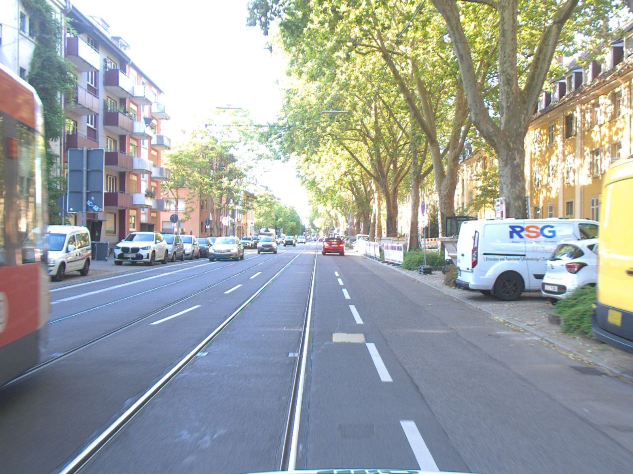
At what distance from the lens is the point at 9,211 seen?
5.61 m

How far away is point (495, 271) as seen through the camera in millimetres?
15639

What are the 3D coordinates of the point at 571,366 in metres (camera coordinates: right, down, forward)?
(3.16, 1.54, 7.86)

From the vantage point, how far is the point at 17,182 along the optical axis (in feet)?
19.1

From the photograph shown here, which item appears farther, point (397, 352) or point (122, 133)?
point (122, 133)

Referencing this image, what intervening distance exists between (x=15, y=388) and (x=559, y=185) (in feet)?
147

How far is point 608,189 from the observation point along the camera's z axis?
7.66 m

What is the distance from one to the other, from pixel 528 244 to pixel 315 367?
32.5 ft

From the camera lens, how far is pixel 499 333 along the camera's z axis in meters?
10.6

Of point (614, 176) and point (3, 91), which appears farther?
point (614, 176)

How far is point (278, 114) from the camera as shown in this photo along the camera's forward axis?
57.1 meters

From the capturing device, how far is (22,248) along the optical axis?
231 inches

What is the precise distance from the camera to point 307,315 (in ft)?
40.3

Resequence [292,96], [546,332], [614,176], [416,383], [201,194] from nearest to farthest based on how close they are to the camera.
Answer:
1. [416,383]
2. [614,176]
3. [546,332]
4. [292,96]
5. [201,194]

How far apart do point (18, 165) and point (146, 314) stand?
22.4ft

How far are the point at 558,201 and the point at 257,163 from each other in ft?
136

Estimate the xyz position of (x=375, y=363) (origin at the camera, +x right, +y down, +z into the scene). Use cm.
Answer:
(70, 143, 755)

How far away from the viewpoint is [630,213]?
7.06 meters

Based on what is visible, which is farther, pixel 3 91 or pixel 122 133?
pixel 122 133

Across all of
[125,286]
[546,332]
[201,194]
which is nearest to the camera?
[546,332]

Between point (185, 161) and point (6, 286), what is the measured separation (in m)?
66.9

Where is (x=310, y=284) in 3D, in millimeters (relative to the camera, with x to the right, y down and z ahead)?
(-195, 1412, 20049)

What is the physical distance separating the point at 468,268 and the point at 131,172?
129 ft
